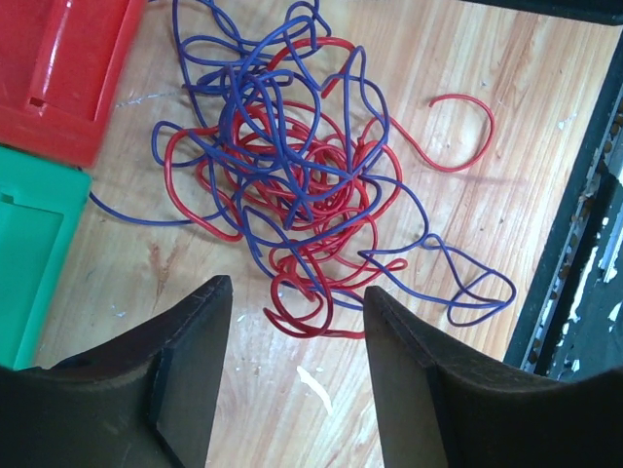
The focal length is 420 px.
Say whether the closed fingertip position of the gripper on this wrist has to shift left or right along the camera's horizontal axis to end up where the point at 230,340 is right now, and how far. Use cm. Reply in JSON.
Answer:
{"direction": "left", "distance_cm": 3.3}

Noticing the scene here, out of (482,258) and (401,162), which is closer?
(401,162)

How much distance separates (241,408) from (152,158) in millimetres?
124

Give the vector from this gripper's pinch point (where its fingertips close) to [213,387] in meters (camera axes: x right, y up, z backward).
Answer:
(-0.023, -0.024, 0.029)

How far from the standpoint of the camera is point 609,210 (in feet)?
0.875

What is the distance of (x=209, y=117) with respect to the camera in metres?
0.181

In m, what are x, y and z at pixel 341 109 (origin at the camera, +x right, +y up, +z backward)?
(0.014, 0.059, -0.201)

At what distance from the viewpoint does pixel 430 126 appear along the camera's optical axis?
8.56 inches

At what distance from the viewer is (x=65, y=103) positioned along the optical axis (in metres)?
0.127

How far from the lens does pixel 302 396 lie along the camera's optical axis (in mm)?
212

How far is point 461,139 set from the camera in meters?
0.224

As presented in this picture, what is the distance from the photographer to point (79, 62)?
0.128 metres

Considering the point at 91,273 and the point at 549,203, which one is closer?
the point at 91,273

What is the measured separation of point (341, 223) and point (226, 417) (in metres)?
0.109

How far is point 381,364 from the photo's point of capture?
4.35 inches

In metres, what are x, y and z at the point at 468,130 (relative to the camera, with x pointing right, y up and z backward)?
(0.083, 0.055, -0.225)

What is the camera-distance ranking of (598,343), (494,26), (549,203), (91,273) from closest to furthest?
(91,273) < (494,26) < (549,203) < (598,343)

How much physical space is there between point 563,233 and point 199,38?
236 mm

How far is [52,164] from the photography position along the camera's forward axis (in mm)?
128

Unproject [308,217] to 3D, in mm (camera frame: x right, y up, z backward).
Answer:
(-2, 7, -193)

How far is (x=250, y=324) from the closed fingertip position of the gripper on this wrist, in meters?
0.060

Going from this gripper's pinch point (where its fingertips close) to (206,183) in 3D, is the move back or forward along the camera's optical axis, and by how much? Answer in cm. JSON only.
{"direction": "forward", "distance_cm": 3.5}

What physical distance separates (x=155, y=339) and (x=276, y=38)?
0.474ft

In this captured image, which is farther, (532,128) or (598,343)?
(598,343)

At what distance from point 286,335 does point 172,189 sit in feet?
0.291

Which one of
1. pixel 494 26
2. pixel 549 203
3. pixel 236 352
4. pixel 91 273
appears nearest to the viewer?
pixel 91 273
